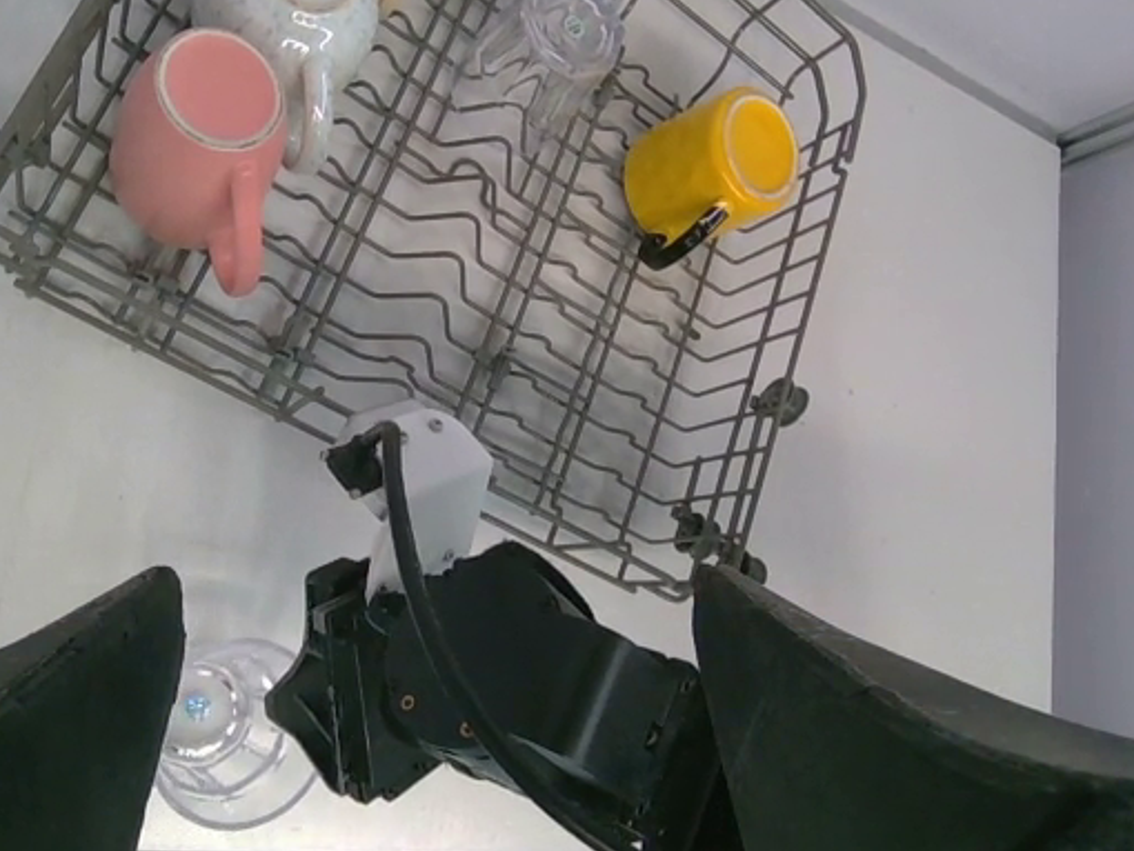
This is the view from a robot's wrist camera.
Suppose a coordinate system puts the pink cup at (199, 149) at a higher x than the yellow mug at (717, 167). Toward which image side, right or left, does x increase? Left.
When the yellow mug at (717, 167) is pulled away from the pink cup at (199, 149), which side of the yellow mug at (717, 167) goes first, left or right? Right.
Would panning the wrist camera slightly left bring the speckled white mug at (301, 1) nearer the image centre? Yes.
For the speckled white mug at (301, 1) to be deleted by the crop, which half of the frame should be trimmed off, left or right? Left.
